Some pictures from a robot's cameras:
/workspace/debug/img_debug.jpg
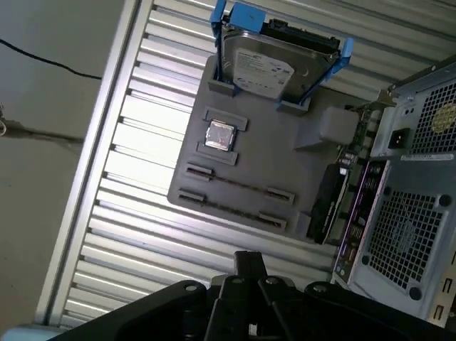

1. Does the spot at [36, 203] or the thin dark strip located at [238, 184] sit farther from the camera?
The spot at [36, 203] is the farther one.
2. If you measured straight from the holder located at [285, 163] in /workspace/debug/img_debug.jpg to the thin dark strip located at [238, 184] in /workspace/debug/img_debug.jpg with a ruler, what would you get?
It's about 67 mm.
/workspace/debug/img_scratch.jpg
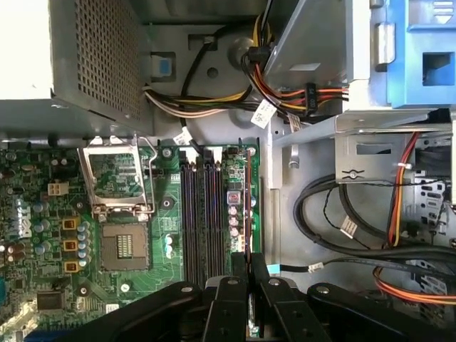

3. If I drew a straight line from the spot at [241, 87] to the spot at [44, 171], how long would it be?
They're about 187 mm apart.
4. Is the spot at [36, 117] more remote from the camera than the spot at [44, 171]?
No
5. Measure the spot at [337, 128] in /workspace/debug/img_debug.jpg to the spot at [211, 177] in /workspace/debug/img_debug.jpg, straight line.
Around 178 mm.
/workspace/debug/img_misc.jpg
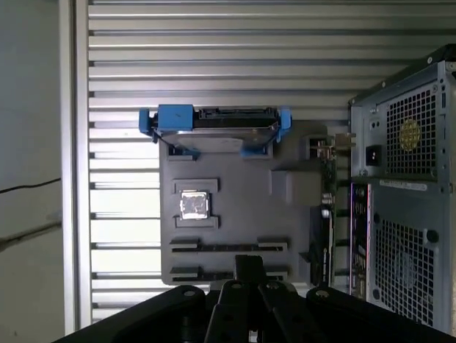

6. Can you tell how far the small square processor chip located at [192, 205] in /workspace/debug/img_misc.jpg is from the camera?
Close to 358 mm.
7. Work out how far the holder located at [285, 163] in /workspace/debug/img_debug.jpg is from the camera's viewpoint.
I'd say 375 mm.
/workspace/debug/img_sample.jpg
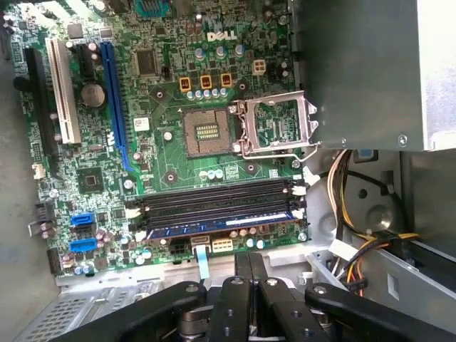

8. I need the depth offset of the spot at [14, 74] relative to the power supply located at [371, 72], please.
That's about 81 mm.
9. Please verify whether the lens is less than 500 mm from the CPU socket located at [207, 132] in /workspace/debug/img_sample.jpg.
Yes
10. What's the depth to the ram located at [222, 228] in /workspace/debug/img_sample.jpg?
245 mm.
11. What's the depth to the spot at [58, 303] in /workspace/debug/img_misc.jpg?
It's roughly 1175 mm from the lens.
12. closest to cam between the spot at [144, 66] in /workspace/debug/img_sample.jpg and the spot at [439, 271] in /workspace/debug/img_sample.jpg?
Should be the spot at [439, 271] in /workspace/debug/img_sample.jpg.
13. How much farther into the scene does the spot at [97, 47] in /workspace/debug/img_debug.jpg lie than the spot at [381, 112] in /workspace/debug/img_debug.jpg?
The spot at [97, 47] in /workspace/debug/img_debug.jpg is farther by 791 mm.
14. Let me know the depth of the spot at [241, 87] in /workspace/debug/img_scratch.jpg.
Roughly 252 mm.
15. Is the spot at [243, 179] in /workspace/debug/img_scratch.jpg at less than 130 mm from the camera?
No
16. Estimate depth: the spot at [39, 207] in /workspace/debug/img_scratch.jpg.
About 233 mm from the camera.
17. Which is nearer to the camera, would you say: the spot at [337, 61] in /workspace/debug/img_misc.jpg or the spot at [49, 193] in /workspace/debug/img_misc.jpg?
Closer: the spot at [337, 61] in /workspace/debug/img_misc.jpg
